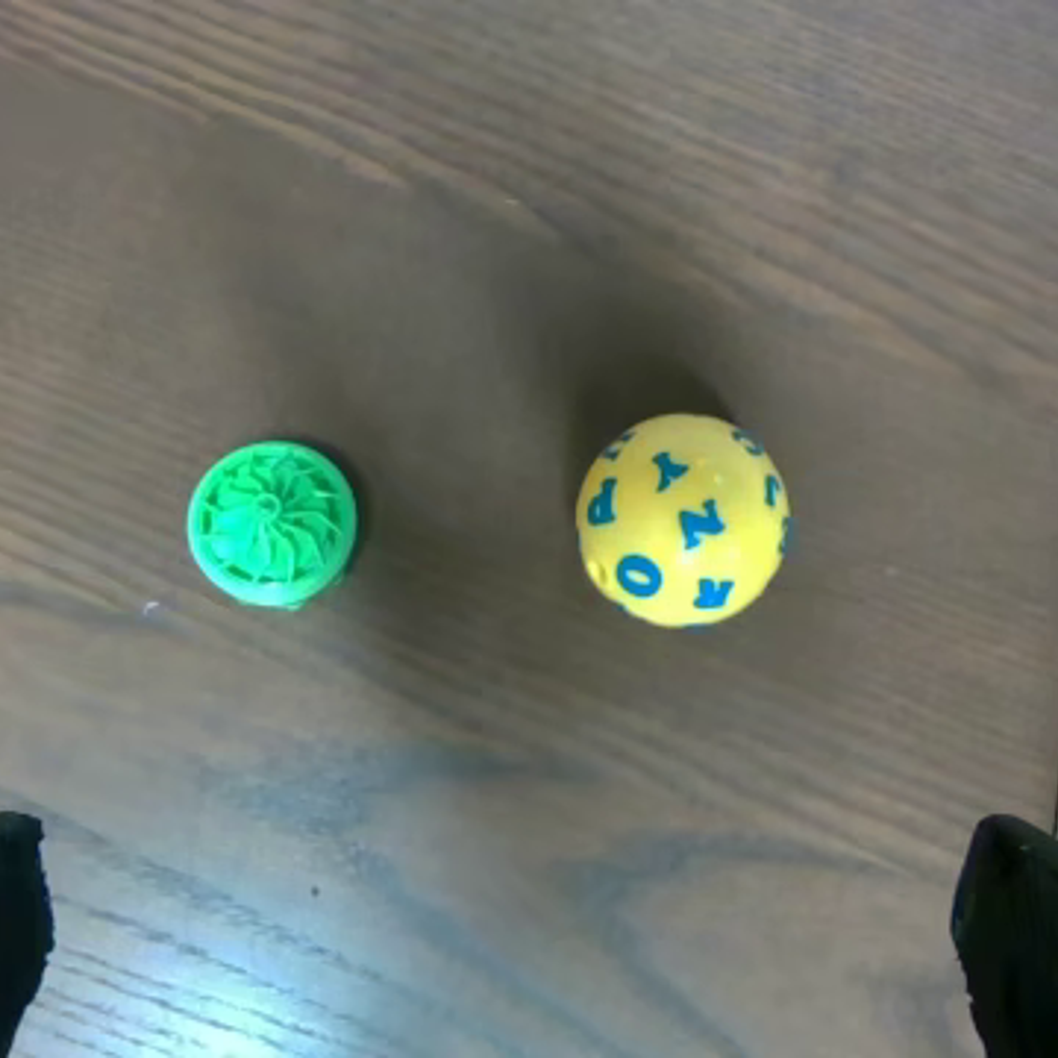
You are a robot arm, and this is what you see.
the yellow ball at (680,515) distance from the green ridged toy at (277,504) - 121 mm
width of the yellow ball at (680,515) - 63 mm
the green ridged toy at (277,504) real width - 51 mm
